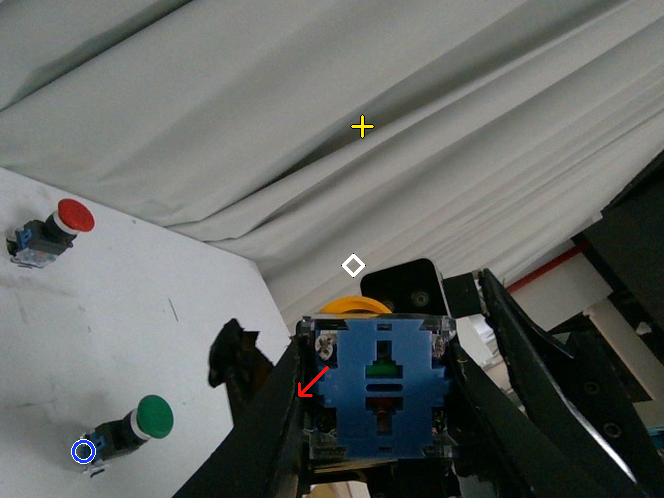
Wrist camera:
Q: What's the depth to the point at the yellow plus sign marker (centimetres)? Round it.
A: 68 cm
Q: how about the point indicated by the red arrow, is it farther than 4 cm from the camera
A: yep
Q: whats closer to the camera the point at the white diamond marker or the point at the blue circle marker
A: the point at the blue circle marker
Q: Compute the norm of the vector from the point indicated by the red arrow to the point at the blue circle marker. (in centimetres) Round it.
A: 37 cm
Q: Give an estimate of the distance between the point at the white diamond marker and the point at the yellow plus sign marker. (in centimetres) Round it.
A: 46 cm
